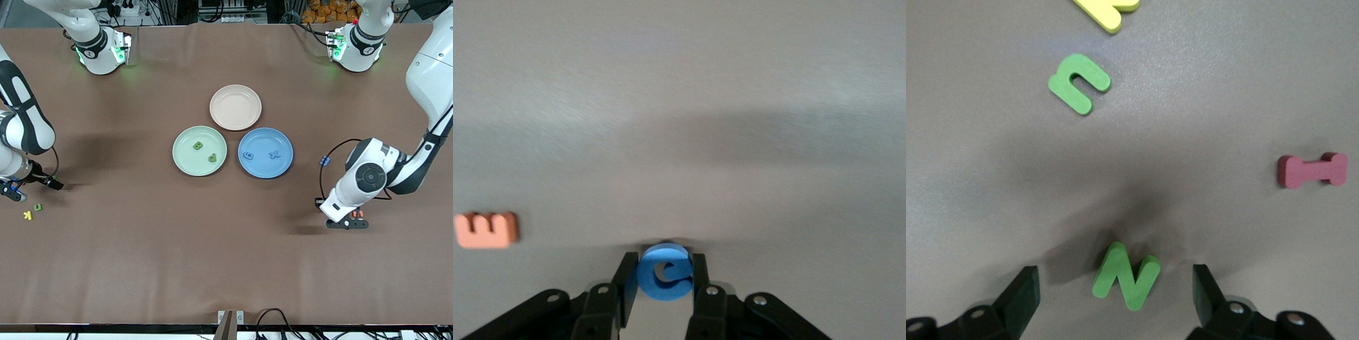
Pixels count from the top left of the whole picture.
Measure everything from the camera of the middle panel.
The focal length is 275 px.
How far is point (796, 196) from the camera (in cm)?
16.0
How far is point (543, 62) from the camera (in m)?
0.15
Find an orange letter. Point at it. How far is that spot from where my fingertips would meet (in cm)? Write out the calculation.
Where the fingertips would meet: at (664, 276), depth ≈ 16.4 cm
Orange letter: at (487, 230), depth ≈ 16.1 cm
Ahead = object depth − fingertip depth = 16.1 − 16.4 = -0.3 cm
Right of the fingertips ≈ -10.5 cm
Down from the fingertips ≈ -2.9 cm
Straight-line distance = √(ahead² + right² + down²) = √((-0.3)² + (-10.5)² + (-2.9)²) = 10.9 cm
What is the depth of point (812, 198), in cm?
16.0
